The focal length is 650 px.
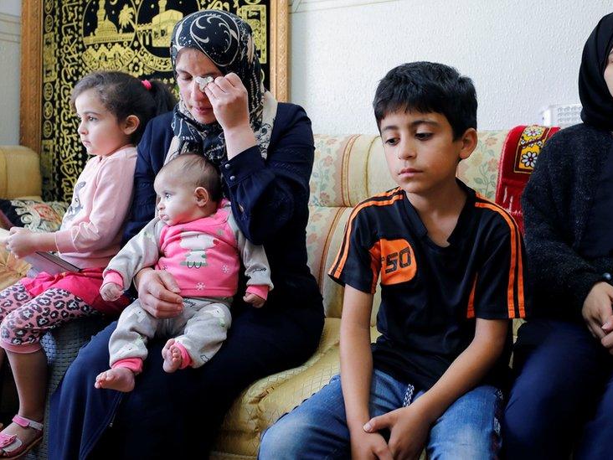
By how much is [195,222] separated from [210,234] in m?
0.05

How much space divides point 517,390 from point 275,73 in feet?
5.46

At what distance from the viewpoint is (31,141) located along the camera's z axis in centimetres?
291

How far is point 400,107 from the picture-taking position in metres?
1.21

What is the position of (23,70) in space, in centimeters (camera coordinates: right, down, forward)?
(-122, -69, 291)

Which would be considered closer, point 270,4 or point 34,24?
point 270,4

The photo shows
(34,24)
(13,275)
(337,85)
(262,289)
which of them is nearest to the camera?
(262,289)

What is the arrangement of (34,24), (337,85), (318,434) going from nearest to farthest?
1. (318,434)
2. (337,85)
3. (34,24)

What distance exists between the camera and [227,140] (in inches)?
56.5

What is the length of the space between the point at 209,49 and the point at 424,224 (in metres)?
0.62

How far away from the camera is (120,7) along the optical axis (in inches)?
107

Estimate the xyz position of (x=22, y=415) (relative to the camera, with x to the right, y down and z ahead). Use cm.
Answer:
(-66, 43, 155)

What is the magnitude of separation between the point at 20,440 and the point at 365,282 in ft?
2.92

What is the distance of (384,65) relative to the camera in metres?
2.35

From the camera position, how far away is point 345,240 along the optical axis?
1297 millimetres

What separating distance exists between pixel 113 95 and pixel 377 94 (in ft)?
2.78

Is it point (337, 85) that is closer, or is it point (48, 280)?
point (48, 280)

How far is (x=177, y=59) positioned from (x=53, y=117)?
63.6 inches

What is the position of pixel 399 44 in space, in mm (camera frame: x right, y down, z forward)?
(331, -661, 2322)

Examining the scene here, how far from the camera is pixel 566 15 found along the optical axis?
209cm

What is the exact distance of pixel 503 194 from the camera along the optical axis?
1781mm

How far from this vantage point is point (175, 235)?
1.49 m
